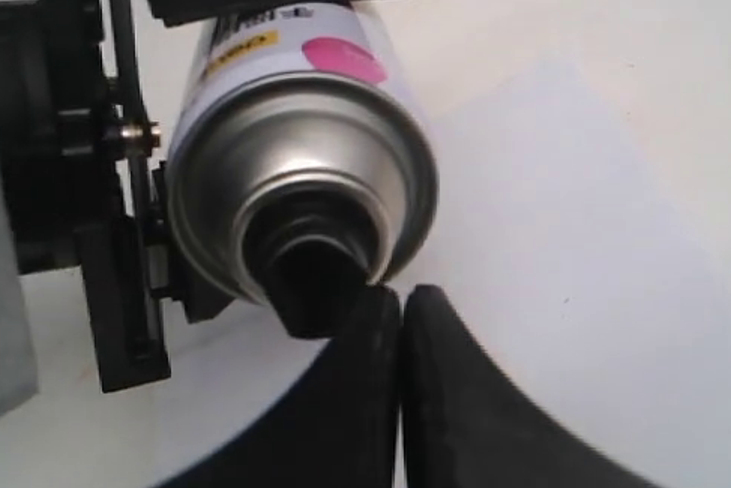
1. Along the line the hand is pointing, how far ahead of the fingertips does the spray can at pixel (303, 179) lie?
3.5 cm or so.
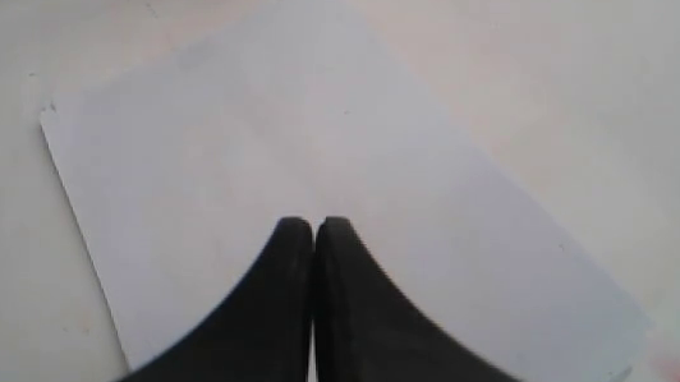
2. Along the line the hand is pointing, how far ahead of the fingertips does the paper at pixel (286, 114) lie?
27.3 cm or so.
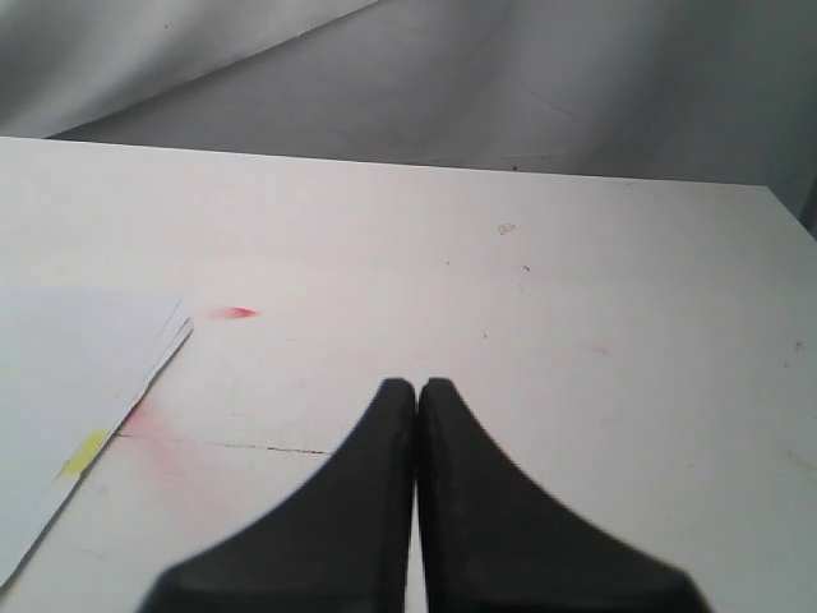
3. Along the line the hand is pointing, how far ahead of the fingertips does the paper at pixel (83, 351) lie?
25.6 cm or so.
